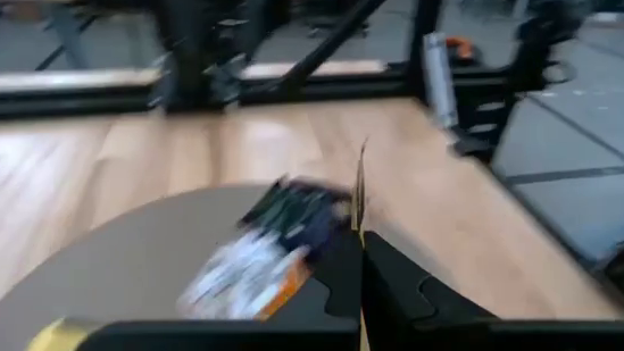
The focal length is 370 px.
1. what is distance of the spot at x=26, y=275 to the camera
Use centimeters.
The depth is 31.8 centimeters.
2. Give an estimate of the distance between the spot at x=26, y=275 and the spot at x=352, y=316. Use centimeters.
Approximately 36.5 centimeters.
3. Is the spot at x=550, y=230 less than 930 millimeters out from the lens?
yes
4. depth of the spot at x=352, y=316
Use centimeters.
5.9 centimeters or so.
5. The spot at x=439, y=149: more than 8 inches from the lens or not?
yes
